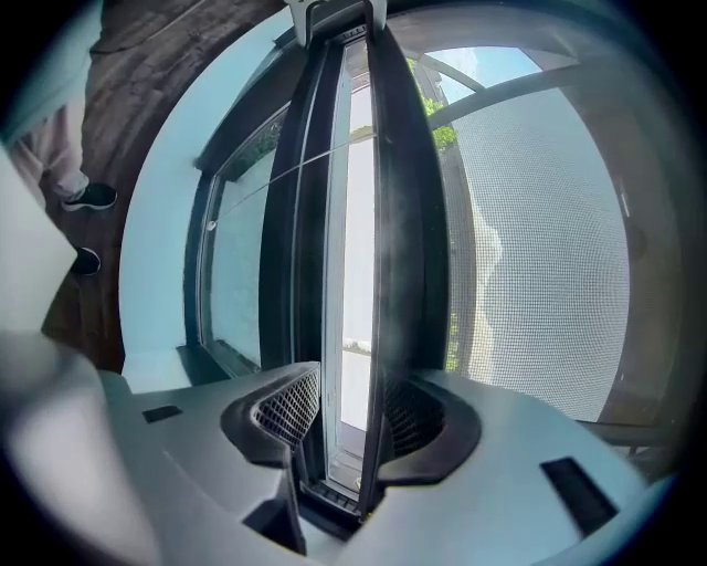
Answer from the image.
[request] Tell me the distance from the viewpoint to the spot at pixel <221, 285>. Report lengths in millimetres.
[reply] About 586 millimetres.
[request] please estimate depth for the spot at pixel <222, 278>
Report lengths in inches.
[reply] About 23.0 inches.
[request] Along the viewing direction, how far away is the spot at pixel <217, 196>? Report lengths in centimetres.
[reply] About 64.6 centimetres.
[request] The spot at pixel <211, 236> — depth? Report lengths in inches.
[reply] About 25.4 inches.
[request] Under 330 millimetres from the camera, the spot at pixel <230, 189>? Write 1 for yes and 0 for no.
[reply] 0
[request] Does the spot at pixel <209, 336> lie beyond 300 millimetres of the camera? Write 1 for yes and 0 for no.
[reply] 1
